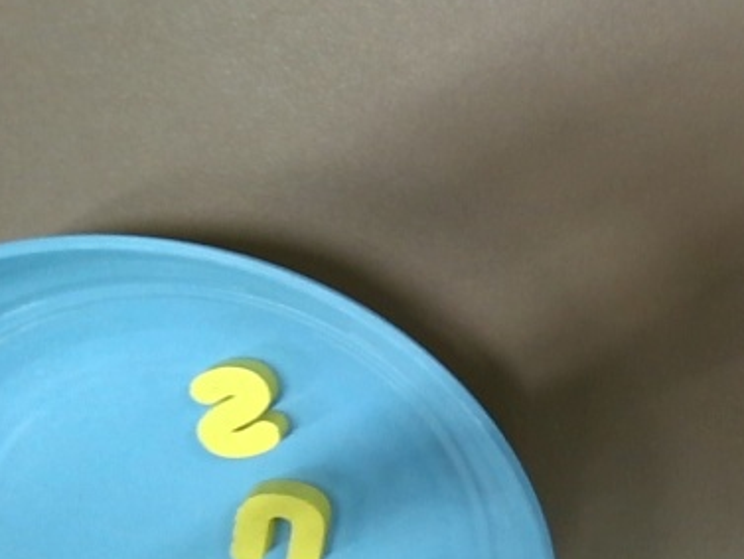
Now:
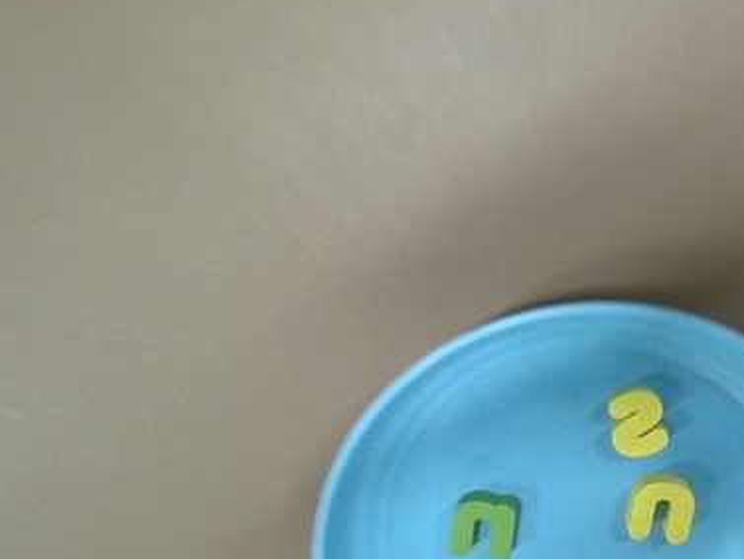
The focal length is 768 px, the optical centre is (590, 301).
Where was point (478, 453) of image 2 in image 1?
[12, 437]
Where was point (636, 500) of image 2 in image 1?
[239, 516]
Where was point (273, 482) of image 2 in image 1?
out of view
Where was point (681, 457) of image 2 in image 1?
[308, 463]
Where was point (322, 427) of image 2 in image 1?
out of view
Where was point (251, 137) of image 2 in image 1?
out of view
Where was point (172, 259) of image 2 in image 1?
out of view
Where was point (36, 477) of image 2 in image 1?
out of view
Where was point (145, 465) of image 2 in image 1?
out of view
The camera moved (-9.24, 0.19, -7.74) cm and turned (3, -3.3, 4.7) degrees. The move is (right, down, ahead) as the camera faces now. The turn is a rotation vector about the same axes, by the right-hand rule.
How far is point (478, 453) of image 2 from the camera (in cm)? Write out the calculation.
Same point in image 1: (12, 437)
Lens distortion: small
Without the rotation = (12, 437) rotated by (-3, 3.3, -4.7) degrees = (86, 517)
Parallax in x = 86 − 478 = -392 px
Pixels from centre = 86 − 590 = -504 px
Depth = (focal length × move right − pixels from centre × move ahead) / parallax = (768 × (-9.24) − (-504) × (-7.74)) / (-392) = (-7096.32 − 3900.96) / (-392) = -10997.28 / (-392) = 28.1 cm
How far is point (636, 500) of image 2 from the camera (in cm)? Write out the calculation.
Same point in image 1: (239, 516)
Lens distortion: small
Without the rotation = (239, 516) rotated by (-3, 3.3, -4.7) degrees = (306, 581)
Parallax in x = 306 − 636 = -330 px
Pixels from centre = 306 − 590 = -284 px
Depth = (focal length × move right − pixels from centre × move ahead) / parallax = (768 × (-9.24) − (-284) × (-7.74)) / (-330) = (-7096.32 − 2198.16) / (-330) = -9294.48 / (-330) = 28.2 cm
